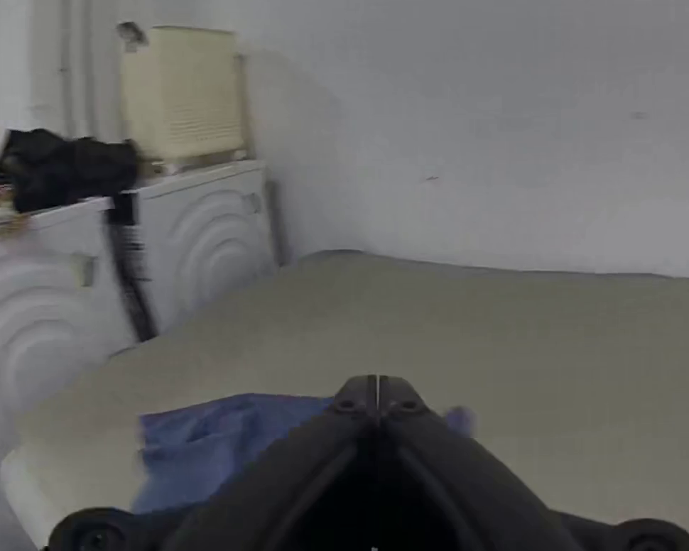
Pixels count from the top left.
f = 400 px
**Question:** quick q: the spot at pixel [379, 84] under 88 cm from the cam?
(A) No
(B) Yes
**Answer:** (A) No

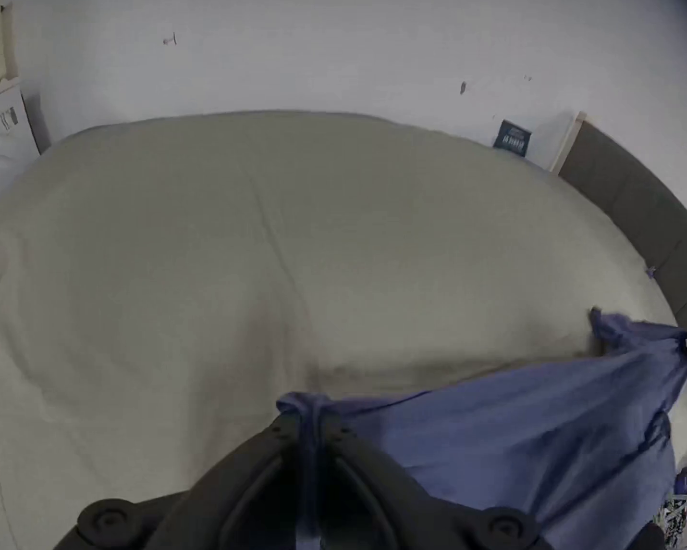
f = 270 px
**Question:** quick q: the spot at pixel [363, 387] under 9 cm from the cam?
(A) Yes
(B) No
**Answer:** (B) No

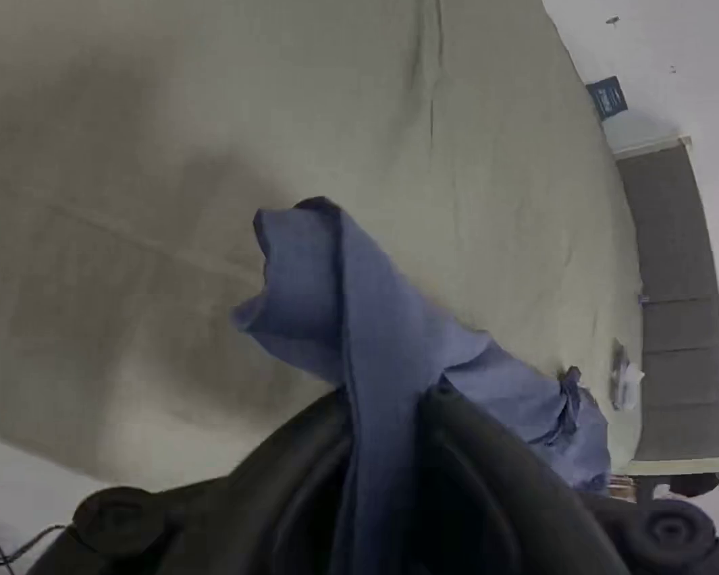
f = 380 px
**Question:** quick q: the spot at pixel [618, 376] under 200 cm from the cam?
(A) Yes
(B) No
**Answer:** (A) Yes

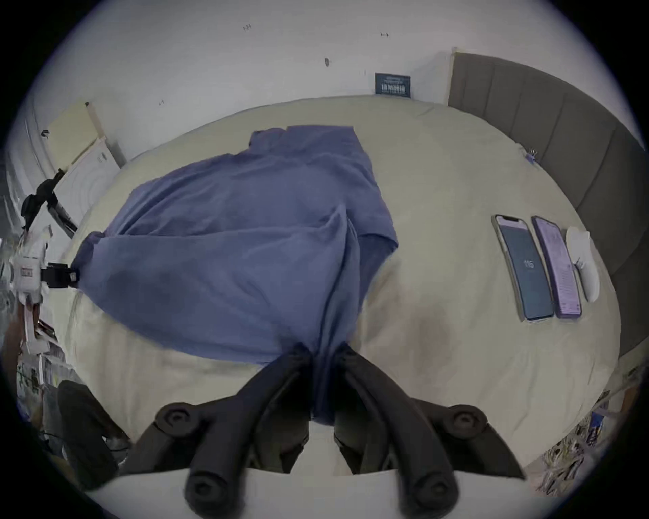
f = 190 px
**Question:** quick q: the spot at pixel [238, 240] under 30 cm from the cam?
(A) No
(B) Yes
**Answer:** (B) Yes

